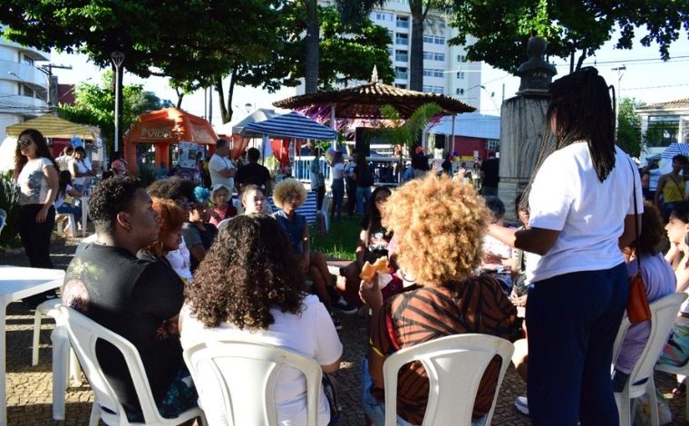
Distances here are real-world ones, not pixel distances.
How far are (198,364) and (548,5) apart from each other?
1872 cm

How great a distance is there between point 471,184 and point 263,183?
7.66 m

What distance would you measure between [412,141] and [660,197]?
6.67m

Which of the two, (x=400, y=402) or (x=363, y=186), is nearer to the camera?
(x=400, y=402)

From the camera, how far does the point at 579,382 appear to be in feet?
7.18

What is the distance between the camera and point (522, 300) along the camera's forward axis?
3496 mm

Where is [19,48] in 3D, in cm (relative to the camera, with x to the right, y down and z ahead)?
(-4009, -2030, 7188)

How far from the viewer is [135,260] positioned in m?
2.36

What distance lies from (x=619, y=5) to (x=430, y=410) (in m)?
19.9

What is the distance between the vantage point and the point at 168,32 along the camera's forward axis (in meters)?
13.4

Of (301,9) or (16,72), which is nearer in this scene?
(301,9)

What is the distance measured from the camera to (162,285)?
2.31 meters

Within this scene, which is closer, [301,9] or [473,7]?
[473,7]

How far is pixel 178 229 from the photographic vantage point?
330cm

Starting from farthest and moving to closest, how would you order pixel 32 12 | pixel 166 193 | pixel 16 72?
pixel 16 72 > pixel 32 12 > pixel 166 193

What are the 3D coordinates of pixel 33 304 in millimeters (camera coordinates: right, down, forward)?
(-2992, 884, 5598)

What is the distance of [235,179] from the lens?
33.7 feet

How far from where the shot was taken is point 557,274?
212 centimetres

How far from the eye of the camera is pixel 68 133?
76.3ft

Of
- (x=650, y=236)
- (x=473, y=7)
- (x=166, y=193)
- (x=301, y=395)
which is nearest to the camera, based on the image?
(x=301, y=395)

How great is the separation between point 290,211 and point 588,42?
16.1 metres

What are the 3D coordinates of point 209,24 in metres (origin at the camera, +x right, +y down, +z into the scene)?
(-3.09, -4.31, 13.36)

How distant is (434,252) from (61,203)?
28.1 ft
